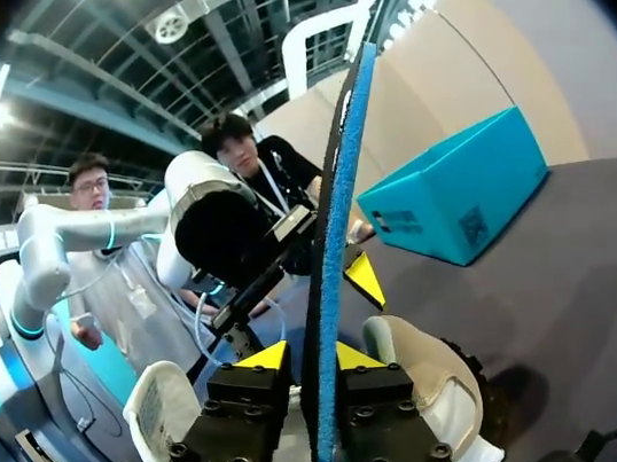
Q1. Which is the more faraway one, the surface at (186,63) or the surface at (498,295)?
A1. the surface at (186,63)

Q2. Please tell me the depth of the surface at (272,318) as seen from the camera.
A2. 66.9 centimeters

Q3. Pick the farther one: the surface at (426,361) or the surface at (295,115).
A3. the surface at (295,115)

